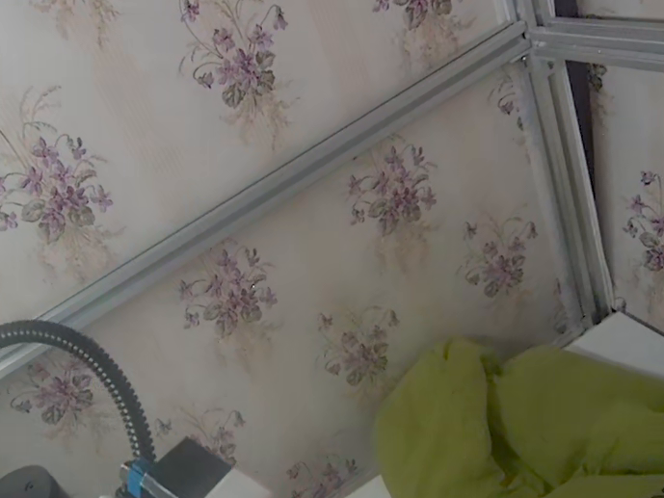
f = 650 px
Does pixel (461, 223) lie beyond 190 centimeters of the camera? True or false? false
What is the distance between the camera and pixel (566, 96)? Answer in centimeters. around 82.0 centimeters
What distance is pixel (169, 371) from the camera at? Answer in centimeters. around 75.4 centimeters
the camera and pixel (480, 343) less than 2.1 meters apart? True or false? true
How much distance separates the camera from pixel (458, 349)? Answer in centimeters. around 86.6 centimeters
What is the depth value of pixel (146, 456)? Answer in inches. around 11.1 inches
